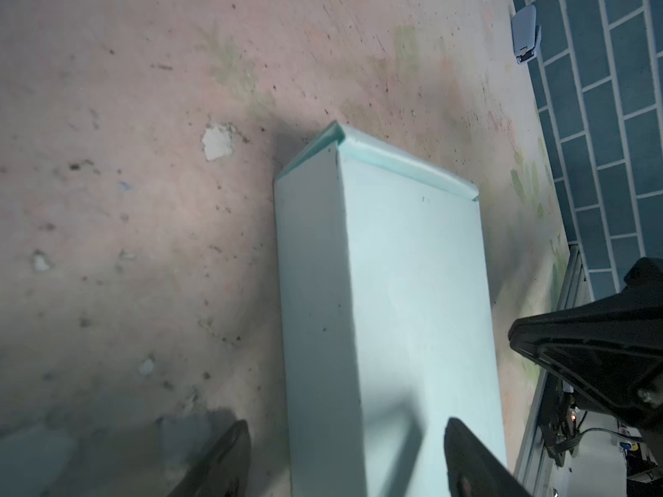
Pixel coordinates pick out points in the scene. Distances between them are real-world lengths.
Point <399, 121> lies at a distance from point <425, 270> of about 0.12 m.
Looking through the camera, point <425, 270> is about 0.11 m away.
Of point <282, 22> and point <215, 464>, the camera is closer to point <215, 464>.
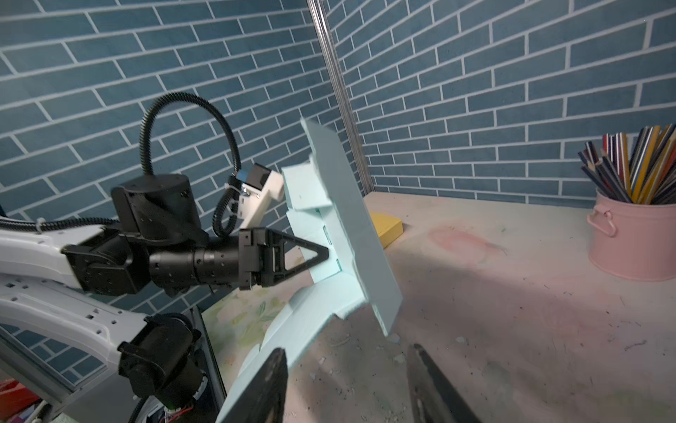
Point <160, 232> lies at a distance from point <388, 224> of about 0.49 m.
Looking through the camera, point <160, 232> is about 0.26 m away.
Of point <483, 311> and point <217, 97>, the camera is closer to point <483, 311>.
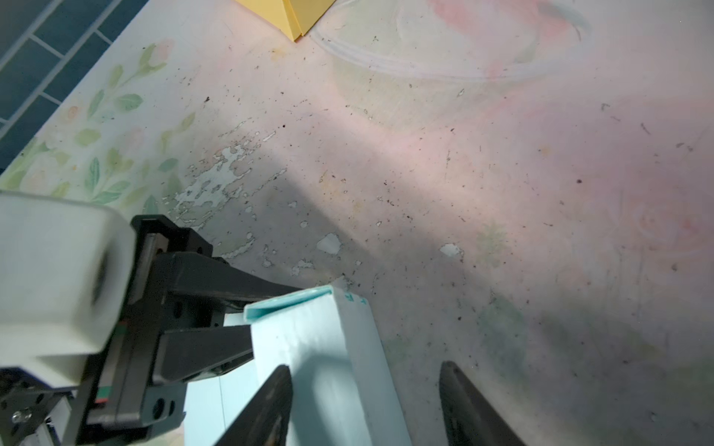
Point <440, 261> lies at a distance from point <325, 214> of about 0.11 m.
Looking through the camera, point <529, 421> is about 0.16 m away.
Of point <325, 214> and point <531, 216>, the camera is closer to point <531, 216>.
